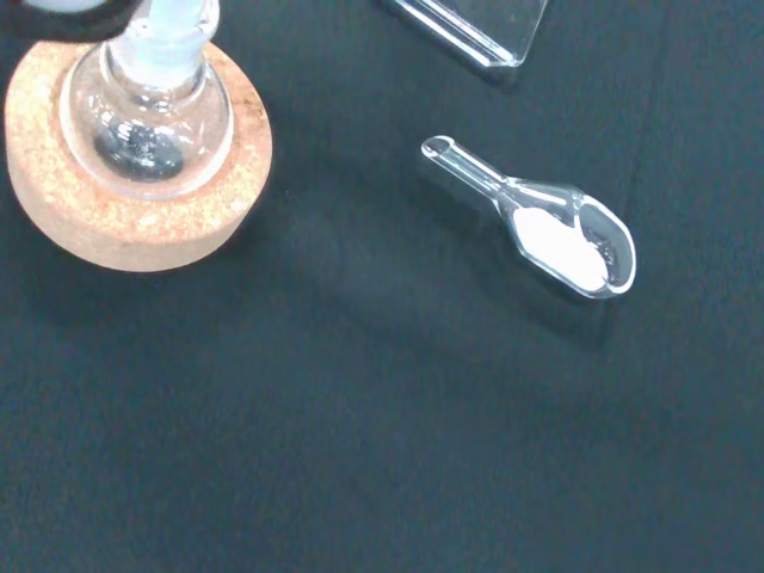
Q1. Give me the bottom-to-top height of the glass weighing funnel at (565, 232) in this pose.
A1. 2.5 cm.

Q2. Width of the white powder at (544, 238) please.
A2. 1.9 cm.

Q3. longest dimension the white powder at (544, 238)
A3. 4.9 cm.

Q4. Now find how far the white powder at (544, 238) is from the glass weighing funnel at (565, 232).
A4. 0.9 cm.

